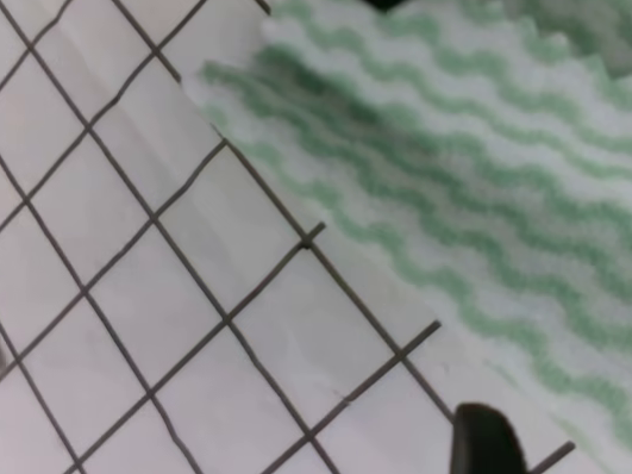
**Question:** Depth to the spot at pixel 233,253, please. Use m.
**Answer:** The depth is 0.249 m.

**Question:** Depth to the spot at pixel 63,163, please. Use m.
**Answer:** The depth is 0.282 m.

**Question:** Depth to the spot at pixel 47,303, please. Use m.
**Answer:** The depth is 0.278 m.

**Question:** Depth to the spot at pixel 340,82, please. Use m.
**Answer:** The depth is 0.231 m.

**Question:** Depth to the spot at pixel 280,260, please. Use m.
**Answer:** The depth is 0.242 m.

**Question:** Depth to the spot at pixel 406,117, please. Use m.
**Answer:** The depth is 0.221 m.

